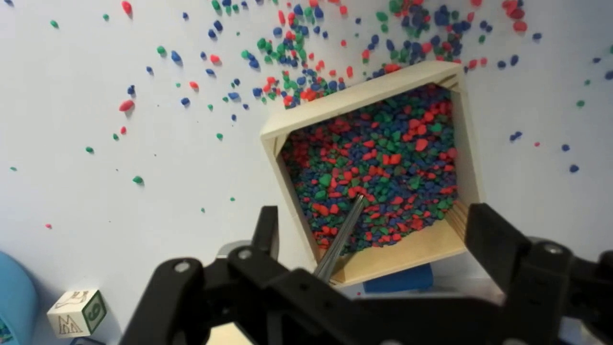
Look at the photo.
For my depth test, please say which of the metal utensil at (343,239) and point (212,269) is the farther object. The metal utensil at (343,239)
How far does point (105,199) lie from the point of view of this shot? 29.9 centimetres
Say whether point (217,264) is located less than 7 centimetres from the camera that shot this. No
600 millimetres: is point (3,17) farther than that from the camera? No
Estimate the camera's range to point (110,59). 25.9 centimetres
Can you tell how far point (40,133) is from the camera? 27.7 centimetres
